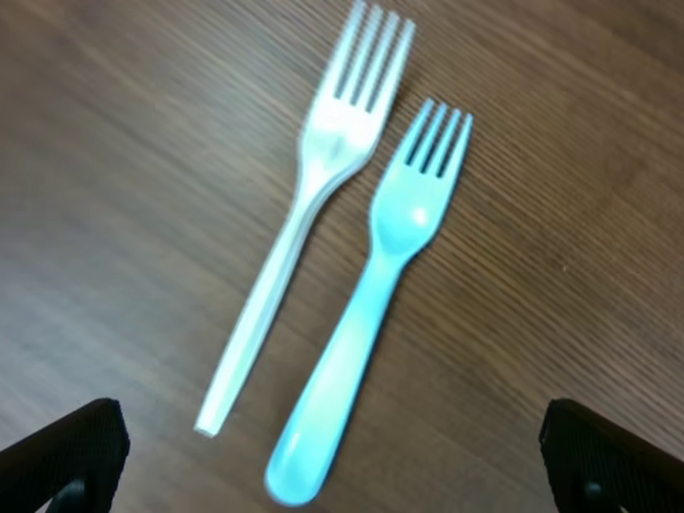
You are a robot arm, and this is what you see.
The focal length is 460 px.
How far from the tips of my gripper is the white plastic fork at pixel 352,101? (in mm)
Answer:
121 mm
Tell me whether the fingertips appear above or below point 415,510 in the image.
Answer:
above
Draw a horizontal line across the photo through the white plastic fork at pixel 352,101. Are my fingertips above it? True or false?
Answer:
false
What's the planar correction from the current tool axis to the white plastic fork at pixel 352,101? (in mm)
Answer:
6 mm to the right, 48 mm up
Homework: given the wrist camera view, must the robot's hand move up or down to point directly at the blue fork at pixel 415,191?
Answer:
up
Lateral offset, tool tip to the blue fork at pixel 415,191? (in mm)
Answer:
29 mm to the right
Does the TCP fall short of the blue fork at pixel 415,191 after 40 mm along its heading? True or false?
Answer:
true
